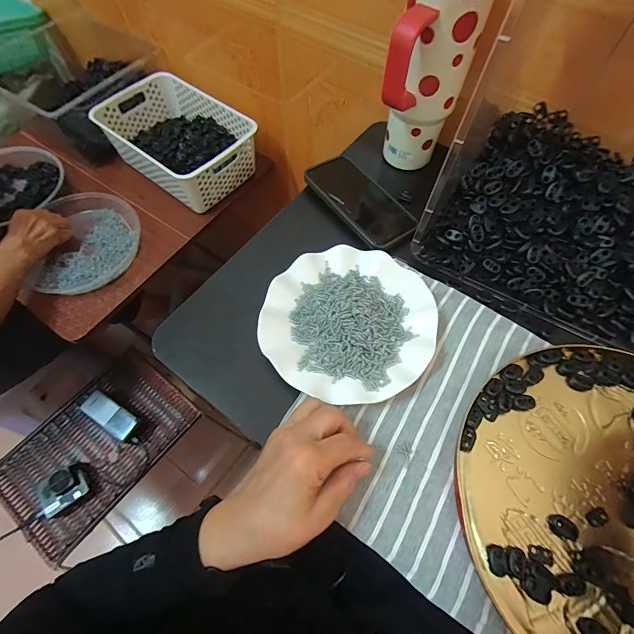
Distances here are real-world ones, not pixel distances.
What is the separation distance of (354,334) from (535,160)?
11.06 inches

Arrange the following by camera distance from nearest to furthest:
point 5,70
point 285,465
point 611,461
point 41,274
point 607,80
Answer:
point 285,465, point 611,461, point 607,80, point 41,274, point 5,70

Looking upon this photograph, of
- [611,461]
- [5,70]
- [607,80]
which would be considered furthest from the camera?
[5,70]

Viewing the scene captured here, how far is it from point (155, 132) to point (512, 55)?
71.7 cm

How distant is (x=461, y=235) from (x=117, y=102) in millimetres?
801

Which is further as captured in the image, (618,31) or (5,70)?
(5,70)

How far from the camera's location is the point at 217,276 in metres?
0.429

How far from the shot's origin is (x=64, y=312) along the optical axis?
0.646 meters

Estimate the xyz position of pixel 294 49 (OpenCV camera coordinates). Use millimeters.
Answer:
(-37, -449, 585)

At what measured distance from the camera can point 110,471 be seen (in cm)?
73.0

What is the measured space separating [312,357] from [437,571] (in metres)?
0.214

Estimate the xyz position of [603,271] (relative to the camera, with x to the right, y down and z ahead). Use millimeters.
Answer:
(314, -50, 382)

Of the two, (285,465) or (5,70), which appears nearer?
(285,465)

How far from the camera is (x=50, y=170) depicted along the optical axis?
0.757m

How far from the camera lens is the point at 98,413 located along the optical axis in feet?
2.382

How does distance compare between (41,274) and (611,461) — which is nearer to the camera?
(611,461)

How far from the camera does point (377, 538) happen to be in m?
0.304

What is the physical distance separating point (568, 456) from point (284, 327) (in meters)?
0.303

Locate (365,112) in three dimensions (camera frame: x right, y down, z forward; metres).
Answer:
(0.084, -0.355, 0.605)

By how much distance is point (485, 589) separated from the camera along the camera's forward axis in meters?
0.285

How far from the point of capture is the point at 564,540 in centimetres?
30.0

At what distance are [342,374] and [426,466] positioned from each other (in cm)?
11.6

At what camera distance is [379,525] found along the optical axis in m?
0.308
